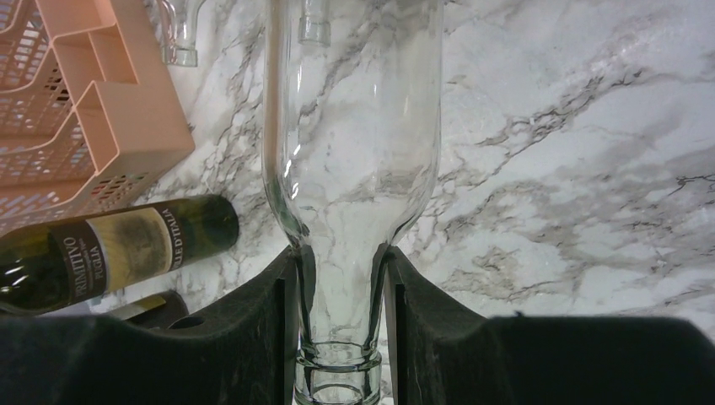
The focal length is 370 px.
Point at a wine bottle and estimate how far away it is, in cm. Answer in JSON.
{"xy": [72, 259], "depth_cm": 29.1}
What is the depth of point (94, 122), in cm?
41.9
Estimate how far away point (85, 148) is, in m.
0.522
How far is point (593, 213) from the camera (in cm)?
23.3
